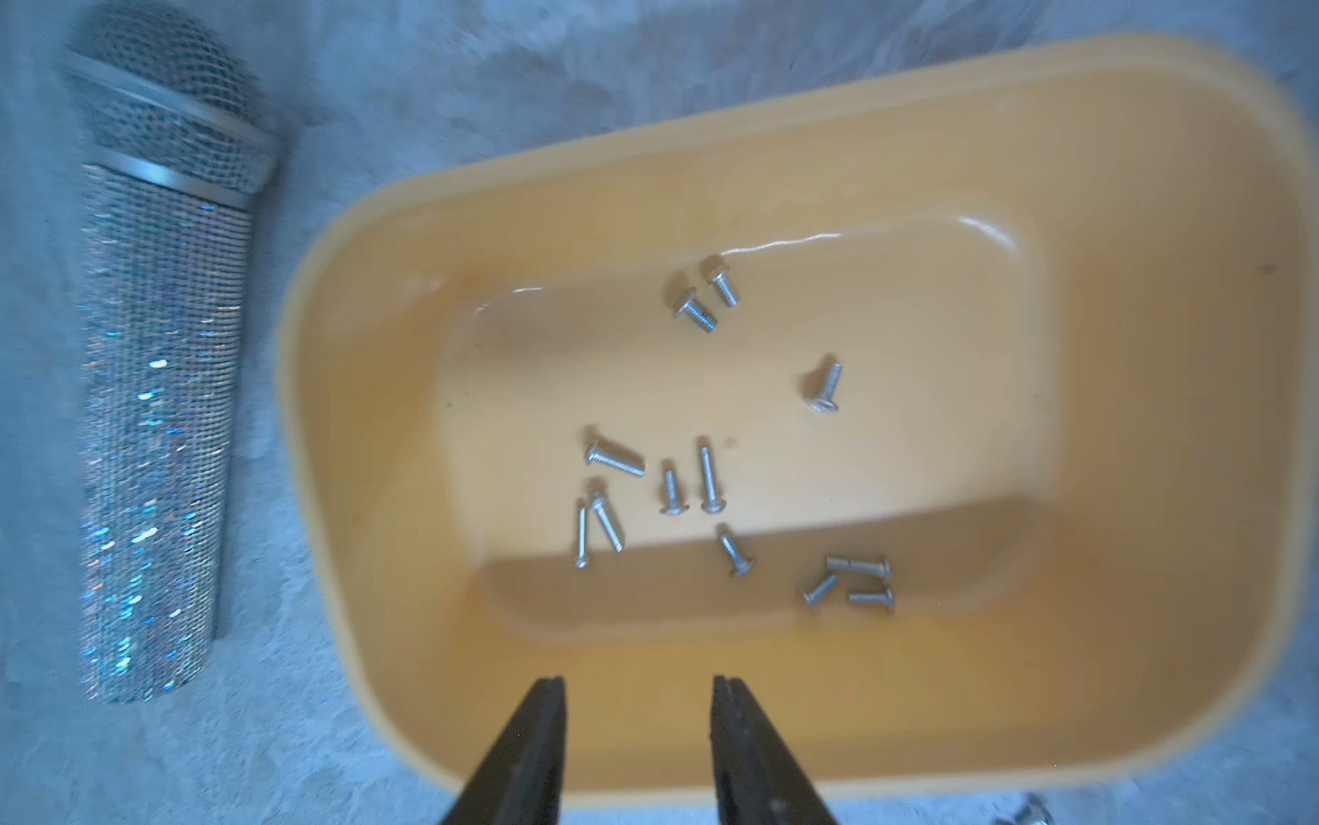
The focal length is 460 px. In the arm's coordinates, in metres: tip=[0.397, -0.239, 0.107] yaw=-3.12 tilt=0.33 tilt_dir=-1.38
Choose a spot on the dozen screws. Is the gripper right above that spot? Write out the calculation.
Dozen screws: pixel (671, 492)
Going straight down, the gripper lands at: (657, 532)
Error right in the image ≈ 0.005 m
Error up in the image ≈ 0.016 m
Image right, in the arm's axes = (cos(yaw), sin(yaw)) = (cos(-3.12), sin(-3.12)) = (-1.000, -0.022)
Image up, in the arm's axes = (-sin(yaw), cos(yaw)) = (0.022, -1.000)
Move = error right * image right + error up * image up = 0.005 * (-1.000, -0.022) + 0.016 * (0.022, -1.000) = (-0.005, -0.016) m
Target = tip + move = (0.397, -0.239) + (-0.005, -0.016) = (0.392, -0.255) m
Length of the move = sqrt((-0.005)^2 + (-0.016)^2) = 0.017 m
Lined up (within 0.02 m)? 0.017 < 0.02, so yes
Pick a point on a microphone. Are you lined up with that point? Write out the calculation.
Microphone: pixel (156, 428)
Going straight down, the gripper lands at: (657, 532)
Error right in the image ≈ -0.171 m
Error up in the image ≈ 0.042 m
Image right, in the arm's axes = (cos(yaw), sin(yaw)) = (cos(-3.12), sin(-3.12)) = (-1.000, -0.022)
Image up, in the arm's axes = (-sin(yaw), cos(yaw)) = (0.022, -1.000)
Move = error right * image right + error up * image up = -0.171 * (-1.000, -0.022) + 0.042 * (0.022, -1.000) = (0.172, -0.038) m
Target = tip + move = (0.397, -0.239) + (0.172, -0.038) = (0.569, -0.277) m
Length of the move = sqrt(0.172^2 + (-0.038)^2) = 0.176 m
Lined up (within 0.02 m)? 0.176 >= 0.02, so no
